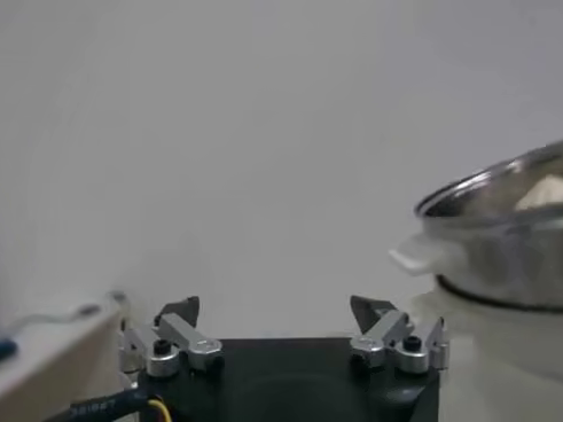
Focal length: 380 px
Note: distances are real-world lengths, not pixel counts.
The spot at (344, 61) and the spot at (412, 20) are 12.5 centimeters apart.
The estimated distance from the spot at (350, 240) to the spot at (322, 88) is 26.1 centimeters.
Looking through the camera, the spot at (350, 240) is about 66.1 centimeters away.
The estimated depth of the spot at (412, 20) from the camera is 62.9 centimeters.
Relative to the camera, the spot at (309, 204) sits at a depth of 65.8 centimeters.
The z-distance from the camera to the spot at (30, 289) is 68.1 centimeters.
